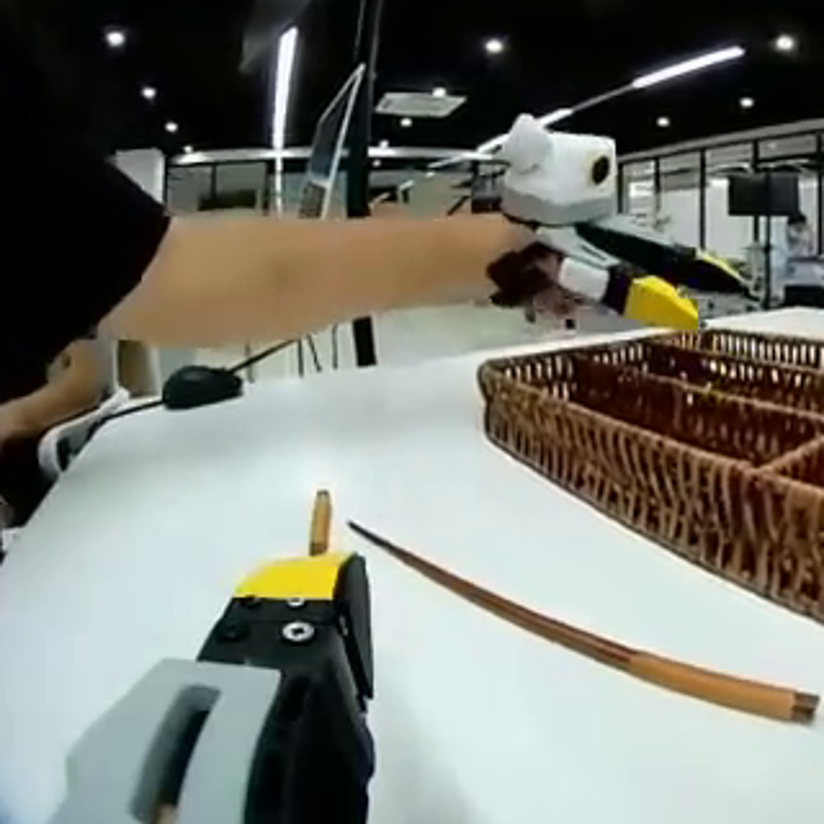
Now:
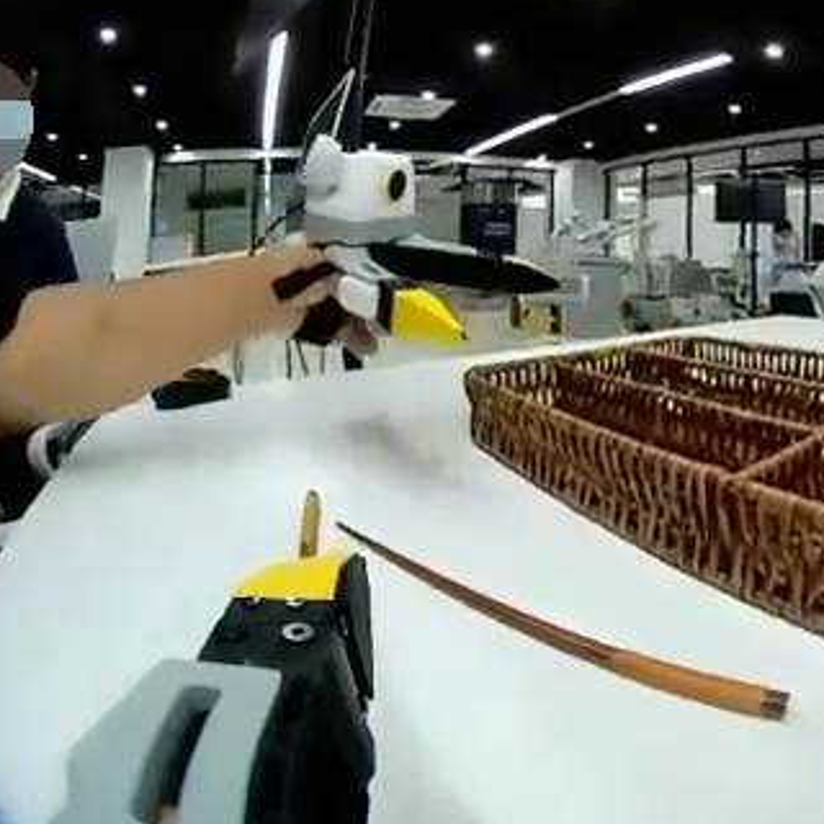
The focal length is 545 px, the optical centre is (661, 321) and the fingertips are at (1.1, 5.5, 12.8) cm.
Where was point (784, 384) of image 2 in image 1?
[804, 376]
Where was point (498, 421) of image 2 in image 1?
[513, 416]
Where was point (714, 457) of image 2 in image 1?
[735, 450]
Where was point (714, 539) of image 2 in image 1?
[738, 536]
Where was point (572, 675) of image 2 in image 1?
[587, 676]
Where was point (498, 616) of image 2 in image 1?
[511, 617]
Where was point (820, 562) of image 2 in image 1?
out of view
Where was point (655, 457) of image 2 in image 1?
[676, 451]
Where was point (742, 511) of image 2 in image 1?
[768, 505]
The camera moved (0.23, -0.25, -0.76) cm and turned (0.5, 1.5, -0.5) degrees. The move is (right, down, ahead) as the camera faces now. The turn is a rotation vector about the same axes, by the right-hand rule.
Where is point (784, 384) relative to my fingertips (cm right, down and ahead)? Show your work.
Match in image 1: (804, 376)
Lens distortion: small
With the camera's turn undone = (804, 376) rotated by (-0.5, -1.5, 0.5) degrees = (788, 382)
Disparity in x = 788 − 784 = 4 px, too small to triangulate
Estimated depth ≈ 38.1 cm
Right of the camera ≈ 8.8 cm
Down from the camera ≈ 4.6 cm
Offset = (right, down, depth) − fingertips = (8.8, 4.6, 38.1) − (1.1, 5.5, 12.8) = (7.7, -0.9, 25.3) cm
Would closing now pinch that exact spot? no
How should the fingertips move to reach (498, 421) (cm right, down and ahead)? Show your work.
Match in image 1: (513, 416)
Lens distortion: small
With the camera's turn undone = (513, 416) rotated by (-0.5, -1.5, 0.5) degrees = (496, 420)
Disparity in x = 496 − 498 = -2 px, too small to triangulate
Estimated depth ≈ 33.6 cm
Right of the camera ≈ -10.6 cm
Down from the camera ≈ 6.4 cm
Offset = (right, down, depth) − fingertips = (-10.6, 6.4, 33.6) − (1.1, 5.5, 12.8) = (-11.7, 0.9, 20.8) cm
Would closing now pinch that exact spot? no
